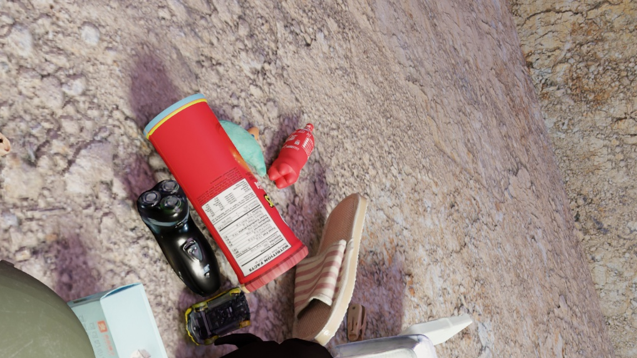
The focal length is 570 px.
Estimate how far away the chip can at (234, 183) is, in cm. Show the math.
Edges: (166, 108), (279, 275)
True size parallel to the image plane ~ 22.7 cm
Size in the image = sqrt((279 - 166)**2 + (275 - 108)**2) = 202 px
Distance from the camera = focal length * true size / size in the image = 570 * 22.7 / 202 = 64.1 cm
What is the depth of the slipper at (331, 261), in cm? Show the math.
Edges: (348, 195), (325, 345)
True size parallel to the image plane ~ 20.8 cm
Size in the image = sqrt((348 - 325)**2 + (345 - 195)**2) = 152 px
Distance from the camera = focal length * true size / size in the image = 570 * 20.8 / 152 = 78.0 cm
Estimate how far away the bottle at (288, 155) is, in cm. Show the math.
Edges: (312, 125), (276, 186)
True size parallel to the image plane ~ 10.5 cm
Size in the image = sqrt((312 - 276)**2 + (186 - 125)**2) = 71 px
Distance from the camera = focal length * true size / size in the image = 570 * 10.5 / 71 = 84.3 cm
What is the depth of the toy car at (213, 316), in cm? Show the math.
Edges: (186, 331), (248, 304)
True size parallel to the image plane ~ 7.7 cm
Size in the image = sqrt((248 - 186)**2 + (331 - 304)**2) = 68 px
Distance from the camera = focal length * true size / size in the image = 570 * 7.7 / 68 = 64.5 cm
